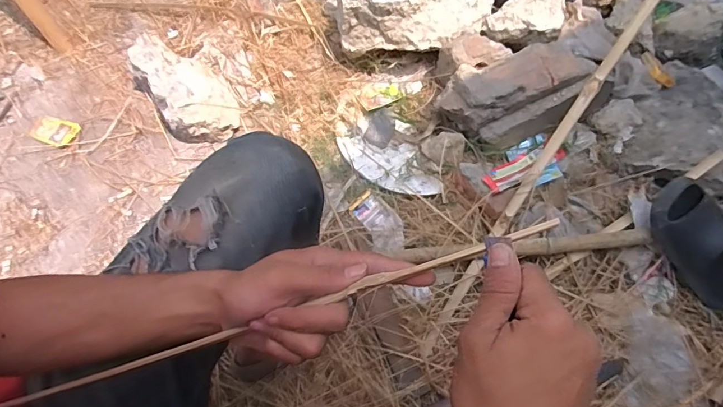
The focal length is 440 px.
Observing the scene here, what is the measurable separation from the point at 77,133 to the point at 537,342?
1120mm

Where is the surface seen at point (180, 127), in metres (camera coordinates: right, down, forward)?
(-0.404, -0.169, 0.993)

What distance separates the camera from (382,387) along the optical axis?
752mm

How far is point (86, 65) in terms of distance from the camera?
1119 millimetres

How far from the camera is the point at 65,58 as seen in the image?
111.2cm

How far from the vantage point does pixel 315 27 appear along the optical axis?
1165 millimetres

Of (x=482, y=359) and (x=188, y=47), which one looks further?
(x=188, y=47)

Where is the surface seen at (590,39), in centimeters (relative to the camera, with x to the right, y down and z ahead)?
(53.5, -38.1, 103.0)

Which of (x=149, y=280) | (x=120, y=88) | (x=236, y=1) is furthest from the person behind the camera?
(x=236, y=1)

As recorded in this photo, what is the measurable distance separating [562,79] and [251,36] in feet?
2.517

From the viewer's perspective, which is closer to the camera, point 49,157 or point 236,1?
point 49,157

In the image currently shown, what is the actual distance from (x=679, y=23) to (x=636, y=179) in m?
0.424

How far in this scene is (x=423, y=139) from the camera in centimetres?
100.5

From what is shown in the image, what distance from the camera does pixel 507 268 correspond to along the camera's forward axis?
0.277 meters

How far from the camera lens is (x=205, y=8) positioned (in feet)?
3.946

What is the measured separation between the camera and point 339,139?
3.403 ft

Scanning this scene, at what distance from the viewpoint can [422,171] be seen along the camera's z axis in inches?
38.89

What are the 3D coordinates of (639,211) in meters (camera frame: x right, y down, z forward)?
(0.558, 0.016, 0.877)

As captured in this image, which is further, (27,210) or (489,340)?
(27,210)

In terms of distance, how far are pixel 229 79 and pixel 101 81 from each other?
0.316 metres

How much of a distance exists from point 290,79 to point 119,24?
1.594 feet

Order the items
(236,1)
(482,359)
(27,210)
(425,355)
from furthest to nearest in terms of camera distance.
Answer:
(236,1) > (27,210) > (425,355) > (482,359)

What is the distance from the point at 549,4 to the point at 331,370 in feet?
2.993
